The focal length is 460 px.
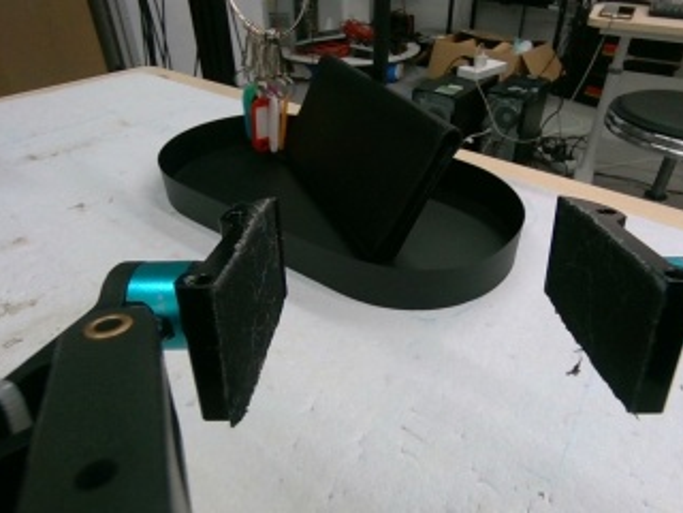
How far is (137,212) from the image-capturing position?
0.360 m

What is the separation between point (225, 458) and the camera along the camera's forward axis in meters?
0.197

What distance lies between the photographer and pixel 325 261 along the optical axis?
273mm

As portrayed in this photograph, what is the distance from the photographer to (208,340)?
0.077 metres

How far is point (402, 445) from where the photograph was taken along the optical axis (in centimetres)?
19.7

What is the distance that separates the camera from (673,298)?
71 mm

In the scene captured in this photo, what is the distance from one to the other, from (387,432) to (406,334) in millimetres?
61

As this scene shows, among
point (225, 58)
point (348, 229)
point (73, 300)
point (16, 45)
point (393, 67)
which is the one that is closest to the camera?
point (73, 300)

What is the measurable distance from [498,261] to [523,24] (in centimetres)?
306.4

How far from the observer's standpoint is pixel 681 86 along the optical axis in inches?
55.09

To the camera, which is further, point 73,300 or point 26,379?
point 73,300

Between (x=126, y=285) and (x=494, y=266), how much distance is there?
0.216 metres

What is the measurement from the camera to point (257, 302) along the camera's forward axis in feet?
0.310

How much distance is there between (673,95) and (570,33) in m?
1.695

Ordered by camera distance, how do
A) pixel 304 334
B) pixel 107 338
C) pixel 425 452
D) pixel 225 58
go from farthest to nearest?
pixel 225 58
pixel 304 334
pixel 425 452
pixel 107 338

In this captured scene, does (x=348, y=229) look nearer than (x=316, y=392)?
No

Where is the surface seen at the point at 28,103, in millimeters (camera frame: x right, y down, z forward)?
(-364, -179, 570)

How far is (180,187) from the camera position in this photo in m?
0.336

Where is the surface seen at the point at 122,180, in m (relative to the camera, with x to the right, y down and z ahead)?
(-0.183, -0.064, 0.405)

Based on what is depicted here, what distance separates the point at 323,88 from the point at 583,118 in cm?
233.7

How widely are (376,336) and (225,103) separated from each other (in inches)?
16.52

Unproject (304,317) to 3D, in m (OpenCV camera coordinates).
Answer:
(-0.020, 0.034, 0.264)

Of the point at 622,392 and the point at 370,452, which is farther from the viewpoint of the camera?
the point at 370,452
